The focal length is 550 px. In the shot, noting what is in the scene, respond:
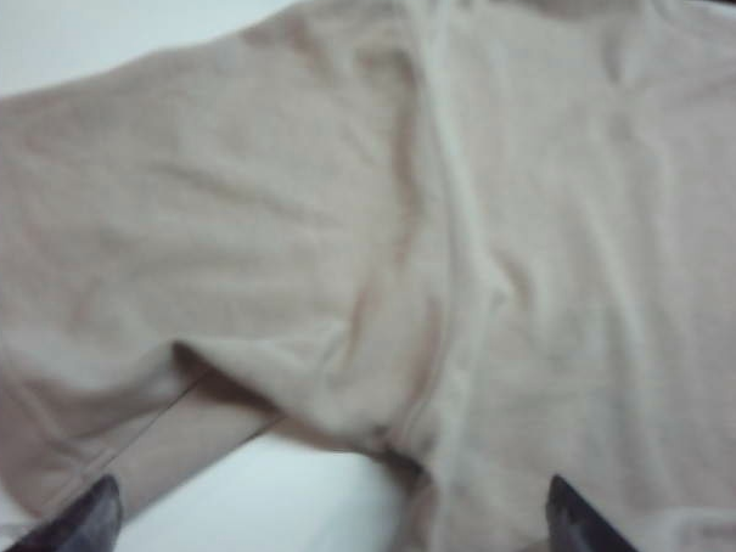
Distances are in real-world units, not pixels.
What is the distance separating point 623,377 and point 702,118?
0.169 m

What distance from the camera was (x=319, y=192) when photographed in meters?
0.238

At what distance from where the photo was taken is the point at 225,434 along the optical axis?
192 millimetres

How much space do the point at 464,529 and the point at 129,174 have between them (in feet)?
0.610

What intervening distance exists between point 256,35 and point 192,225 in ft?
0.344

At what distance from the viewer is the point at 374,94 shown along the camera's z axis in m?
0.263

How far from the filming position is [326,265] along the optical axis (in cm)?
22.5

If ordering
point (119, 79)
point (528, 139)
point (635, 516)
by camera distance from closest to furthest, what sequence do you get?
point (635, 516) < point (119, 79) < point (528, 139)

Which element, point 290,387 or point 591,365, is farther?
point 591,365

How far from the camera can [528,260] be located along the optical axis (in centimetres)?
24.6

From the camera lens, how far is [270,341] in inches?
7.95

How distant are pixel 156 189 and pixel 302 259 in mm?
64

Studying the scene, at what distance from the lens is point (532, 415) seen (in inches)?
8.63

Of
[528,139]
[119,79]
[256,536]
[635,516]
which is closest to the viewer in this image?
[256,536]

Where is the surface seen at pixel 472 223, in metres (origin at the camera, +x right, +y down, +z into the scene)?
(0.046, -0.023, 0.242)

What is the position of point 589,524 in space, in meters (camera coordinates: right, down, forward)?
(0.033, 0.037, 0.083)

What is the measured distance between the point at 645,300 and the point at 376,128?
147mm

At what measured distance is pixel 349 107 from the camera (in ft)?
0.852

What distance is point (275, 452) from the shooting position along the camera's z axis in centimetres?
19.5

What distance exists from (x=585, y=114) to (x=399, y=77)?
4.04 inches

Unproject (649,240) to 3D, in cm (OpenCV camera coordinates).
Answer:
(13.6, -1.7, 26.5)

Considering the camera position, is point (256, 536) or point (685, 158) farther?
point (685, 158)

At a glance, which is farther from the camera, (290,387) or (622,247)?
(622,247)
